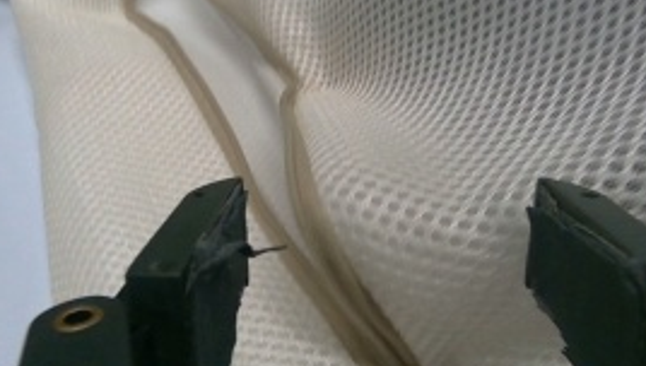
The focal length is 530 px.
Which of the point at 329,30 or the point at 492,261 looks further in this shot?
the point at 329,30

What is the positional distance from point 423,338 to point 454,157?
0.052m

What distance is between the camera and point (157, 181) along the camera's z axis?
0.204m

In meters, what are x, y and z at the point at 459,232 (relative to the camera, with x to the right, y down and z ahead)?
(0.032, 0.012, 0.122)

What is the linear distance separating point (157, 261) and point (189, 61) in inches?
7.88

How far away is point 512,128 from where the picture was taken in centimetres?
14.4

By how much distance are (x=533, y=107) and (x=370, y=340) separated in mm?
81

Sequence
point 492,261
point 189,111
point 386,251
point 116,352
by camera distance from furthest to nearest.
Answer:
point 189,111, point 386,251, point 492,261, point 116,352

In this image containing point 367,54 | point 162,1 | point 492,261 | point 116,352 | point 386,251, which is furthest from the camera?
point 162,1

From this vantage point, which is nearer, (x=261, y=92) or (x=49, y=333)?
(x=49, y=333)

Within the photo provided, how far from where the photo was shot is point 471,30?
161 mm

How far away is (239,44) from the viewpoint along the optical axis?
0.261m

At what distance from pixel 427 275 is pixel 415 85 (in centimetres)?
6.9

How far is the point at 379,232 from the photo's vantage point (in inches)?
5.81

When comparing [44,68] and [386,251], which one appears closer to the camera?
[386,251]

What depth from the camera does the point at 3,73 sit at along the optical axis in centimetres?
29.1

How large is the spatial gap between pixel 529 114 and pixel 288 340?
0.313ft

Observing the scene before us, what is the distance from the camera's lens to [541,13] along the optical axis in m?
0.144

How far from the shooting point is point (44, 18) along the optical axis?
0.906 ft

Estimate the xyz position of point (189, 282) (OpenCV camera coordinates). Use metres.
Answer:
(-0.018, 0.013, 0.070)

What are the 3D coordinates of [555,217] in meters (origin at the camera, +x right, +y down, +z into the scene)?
(0.040, 0.006, 0.089)

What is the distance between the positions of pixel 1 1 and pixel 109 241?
0.258 m

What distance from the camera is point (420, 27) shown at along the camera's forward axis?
17.6 centimetres
